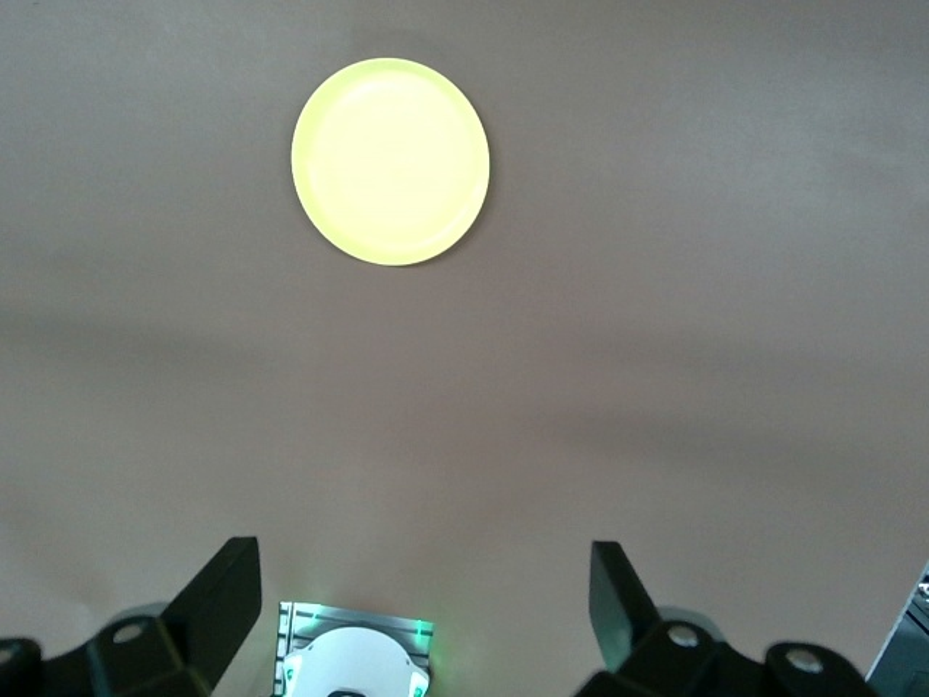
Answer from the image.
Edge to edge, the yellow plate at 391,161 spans 19 centimeters.
